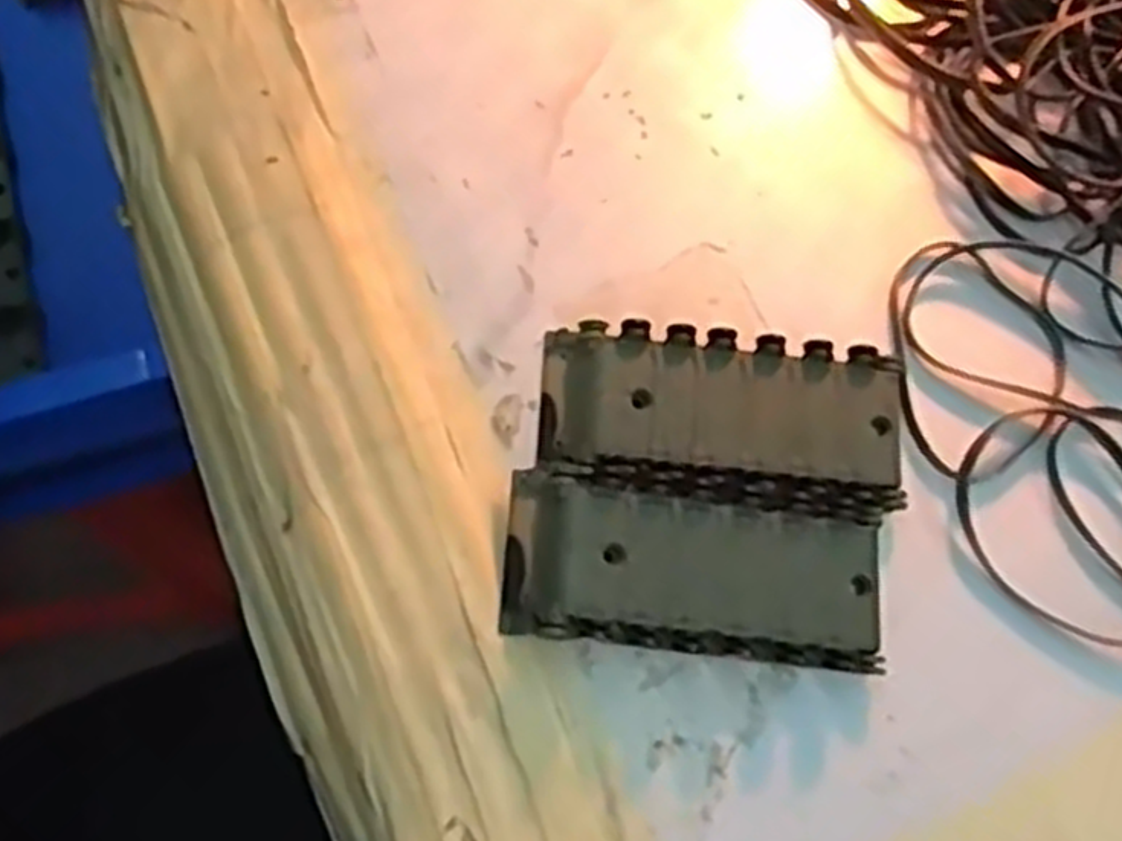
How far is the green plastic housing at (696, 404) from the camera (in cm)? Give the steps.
Edges: (540, 387), (900, 431)
True size ≈ 9.8 cm
Size in pixels = √((900 − 540)² + (431 − 387)²) = 363 px
Focal length ≈ 1140 px
Depth = focal length × true size ÷ size in pixels = 1140 × 9.8 ÷ 363 = 30.8 cm
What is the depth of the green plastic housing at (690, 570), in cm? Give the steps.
Edges: (503, 551), (880, 594)
True size ≈ 9.8 cm
Size in pixels = √((880 − 503)² + (594 − 551)²) = 379 px
Depth = focal length × true size ÷ size in pixels = 1140 × 9.8 ÷ 379 = 29.5 cm
